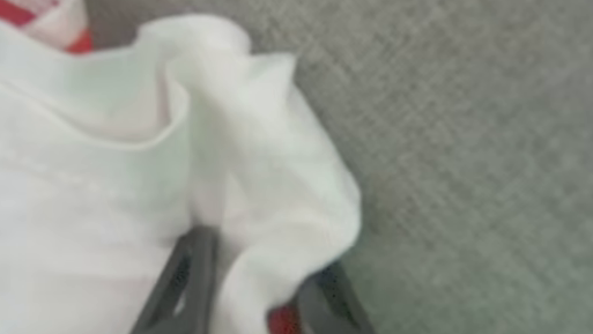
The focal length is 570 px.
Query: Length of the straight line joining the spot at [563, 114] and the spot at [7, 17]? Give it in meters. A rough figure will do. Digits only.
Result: 0.09
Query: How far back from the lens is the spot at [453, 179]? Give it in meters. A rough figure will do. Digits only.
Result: 0.09
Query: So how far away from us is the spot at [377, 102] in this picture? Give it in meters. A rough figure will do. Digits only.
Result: 0.09
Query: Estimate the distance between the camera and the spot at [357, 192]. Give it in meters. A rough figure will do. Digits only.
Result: 0.09
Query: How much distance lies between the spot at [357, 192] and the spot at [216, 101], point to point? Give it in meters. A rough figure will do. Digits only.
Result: 0.03
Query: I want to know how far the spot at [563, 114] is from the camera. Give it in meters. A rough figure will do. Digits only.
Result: 0.09
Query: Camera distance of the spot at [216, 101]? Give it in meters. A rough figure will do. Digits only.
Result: 0.09
